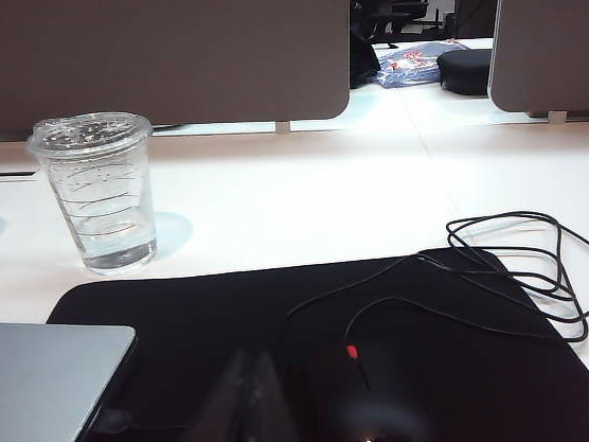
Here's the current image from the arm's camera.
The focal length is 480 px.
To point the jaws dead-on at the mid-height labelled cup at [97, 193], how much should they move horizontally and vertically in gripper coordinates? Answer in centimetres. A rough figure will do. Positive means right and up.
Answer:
(-16, -12)
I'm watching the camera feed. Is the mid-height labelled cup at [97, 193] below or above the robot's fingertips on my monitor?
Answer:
above
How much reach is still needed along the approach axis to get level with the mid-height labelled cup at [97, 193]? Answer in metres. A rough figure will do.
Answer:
0.26
